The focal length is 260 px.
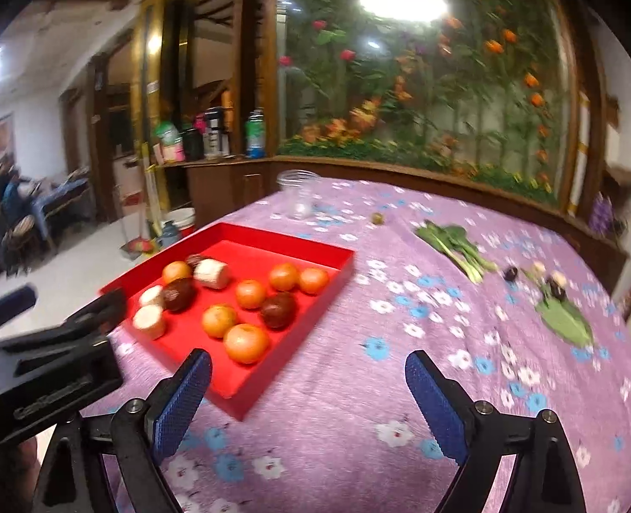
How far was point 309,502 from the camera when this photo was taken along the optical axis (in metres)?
0.104

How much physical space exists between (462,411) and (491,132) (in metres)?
1.537

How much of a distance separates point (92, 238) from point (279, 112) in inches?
108.15

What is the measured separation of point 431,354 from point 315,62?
1581 millimetres

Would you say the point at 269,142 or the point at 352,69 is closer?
the point at 352,69

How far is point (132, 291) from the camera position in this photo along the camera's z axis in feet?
0.904

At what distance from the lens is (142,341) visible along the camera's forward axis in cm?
19.0

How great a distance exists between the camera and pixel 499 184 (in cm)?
112.2

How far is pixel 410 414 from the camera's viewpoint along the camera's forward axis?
0.161 meters

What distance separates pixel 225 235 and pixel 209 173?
4.382ft

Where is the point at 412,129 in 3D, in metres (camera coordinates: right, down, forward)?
(0.520, -0.693, 1.228)

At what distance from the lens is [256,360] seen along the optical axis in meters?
0.194

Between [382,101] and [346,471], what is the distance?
1.486 meters

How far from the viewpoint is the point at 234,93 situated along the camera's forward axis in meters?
1.388

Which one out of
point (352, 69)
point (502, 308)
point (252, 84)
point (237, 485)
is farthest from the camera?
point (252, 84)

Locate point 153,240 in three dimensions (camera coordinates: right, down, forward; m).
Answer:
(-1.421, -0.165, 1.985)

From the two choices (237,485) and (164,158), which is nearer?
(237,485)

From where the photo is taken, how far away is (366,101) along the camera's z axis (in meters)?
1.227

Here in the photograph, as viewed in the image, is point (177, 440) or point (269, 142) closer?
point (177, 440)

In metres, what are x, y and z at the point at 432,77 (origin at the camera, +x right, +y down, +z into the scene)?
(0.611, -0.951, 1.036)

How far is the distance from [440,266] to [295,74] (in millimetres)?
1478

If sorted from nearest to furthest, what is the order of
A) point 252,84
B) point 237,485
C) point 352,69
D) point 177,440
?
point 177,440 < point 237,485 < point 352,69 < point 252,84

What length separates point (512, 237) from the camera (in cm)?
49.3
